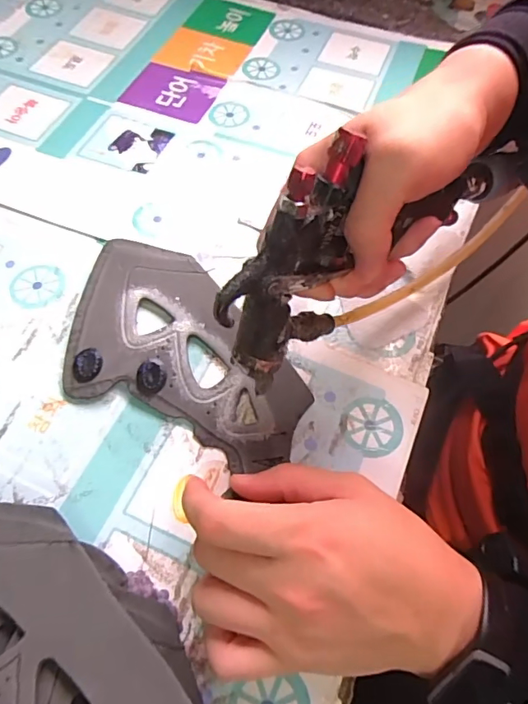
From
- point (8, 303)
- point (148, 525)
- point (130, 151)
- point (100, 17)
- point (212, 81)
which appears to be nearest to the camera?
point (148, 525)

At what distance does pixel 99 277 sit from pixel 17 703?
0.255 metres

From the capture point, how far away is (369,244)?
0.786 feet

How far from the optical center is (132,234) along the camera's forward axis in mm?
391

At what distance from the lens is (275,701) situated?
0.243 m

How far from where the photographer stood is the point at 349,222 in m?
0.240

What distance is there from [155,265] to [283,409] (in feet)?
0.492

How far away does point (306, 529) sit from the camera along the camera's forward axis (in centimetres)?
22.0

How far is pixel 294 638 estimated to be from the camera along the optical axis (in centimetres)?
22.2

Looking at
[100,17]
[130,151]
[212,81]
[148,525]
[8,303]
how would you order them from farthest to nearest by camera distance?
[100,17] > [212,81] > [130,151] > [8,303] > [148,525]

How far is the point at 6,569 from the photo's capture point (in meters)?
0.256

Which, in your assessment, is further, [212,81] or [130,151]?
[212,81]

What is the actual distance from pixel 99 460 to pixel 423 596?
0.196 m

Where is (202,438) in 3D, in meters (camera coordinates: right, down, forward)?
(-0.039, 0.055, 0.309)

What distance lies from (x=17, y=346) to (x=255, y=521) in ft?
0.715

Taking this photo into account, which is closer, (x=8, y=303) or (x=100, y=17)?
(x=8, y=303)

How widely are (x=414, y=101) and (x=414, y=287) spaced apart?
5.85 inches

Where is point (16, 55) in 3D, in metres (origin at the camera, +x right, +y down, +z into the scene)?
(-0.256, -0.307, 0.502)

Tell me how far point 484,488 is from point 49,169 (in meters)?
0.467

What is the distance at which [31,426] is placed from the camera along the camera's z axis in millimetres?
308

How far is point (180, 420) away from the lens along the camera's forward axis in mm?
314

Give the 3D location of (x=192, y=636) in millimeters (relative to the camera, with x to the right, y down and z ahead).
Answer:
(-38, 150, 256)

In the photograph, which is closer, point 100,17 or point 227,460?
point 227,460
